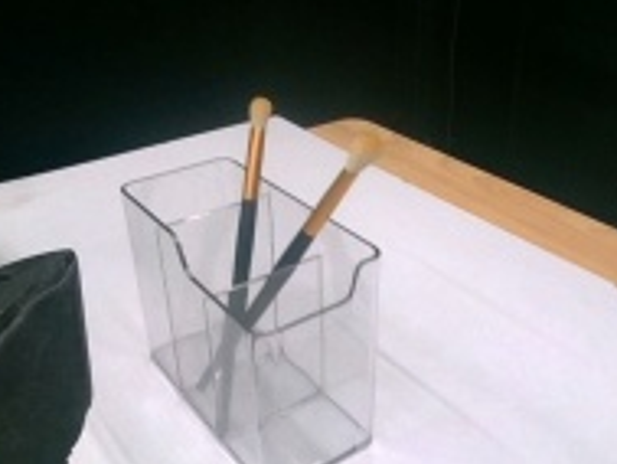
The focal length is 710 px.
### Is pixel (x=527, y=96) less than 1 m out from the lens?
no

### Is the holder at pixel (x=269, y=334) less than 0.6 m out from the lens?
yes

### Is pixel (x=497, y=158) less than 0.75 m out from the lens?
no

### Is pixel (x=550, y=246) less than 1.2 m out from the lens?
yes

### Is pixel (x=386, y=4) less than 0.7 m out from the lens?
no

